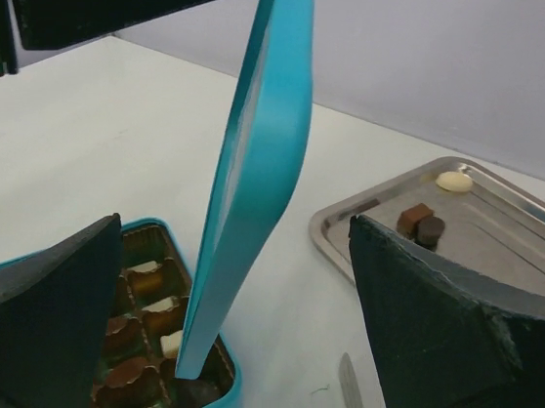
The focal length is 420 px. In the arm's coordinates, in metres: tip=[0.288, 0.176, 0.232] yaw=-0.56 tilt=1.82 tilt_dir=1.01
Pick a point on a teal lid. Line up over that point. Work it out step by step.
Teal lid: at (268, 124)
Going straight down, the gripper lands: below the image
Gap right in the image ≈ 0.007 m
Gap up in the image ≈ -0.040 m (measured in the arm's xy plane; from this camera angle, the point appears above the landing spot)
Image right, in the arm's axes = (cos(yaw), sin(yaw)) = (cos(-0.56), sin(-0.56)) = (0.847, -0.531)
Image up, in the arm's axes = (-sin(yaw), cos(yaw)) = (0.531, 0.847)
Move = gap right * image right + gap up * image up = 0.007 * (0.847, -0.531) + (-0.040) * (0.531, 0.847) = (-0.015, -0.038) m
New position = tip + move = (0.288, 0.176) + (-0.015, -0.038) = (0.273, 0.138) m
Distance to move = sqrt((-0.015)^2 + (-0.038)^2) = 0.041 m
Already lined up (within 0.02 m)? 0.041 >= 0.02, so no
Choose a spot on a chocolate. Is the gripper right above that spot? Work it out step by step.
Chocolate: at (418, 212)
Going straight down, the gripper lands: below the image
Gap right in the image ≈ 0.193 m
Gap up in the image ≈ 0.229 m
Image right, in the arm's axes = (cos(yaw), sin(yaw)) = (cos(-0.56), sin(-0.56)) = (0.847, -0.531)
Image up, in the arm's axes = (-sin(yaw), cos(yaw)) = (0.531, 0.847)
Move = gap right * image right + gap up * image up = 0.193 * (0.847, -0.531) + 0.229 * (0.531, 0.847) = (0.285, 0.091) m
New position = tip + move = (0.288, 0.176) + (0.285, 0.091) = (0.573, 0.267) m
Distance to move = sqrt(0.285^2 + 0.091^2) = 0.299 m
Lined up (within 0.02 m)? 0.299 >= 0.02, so no
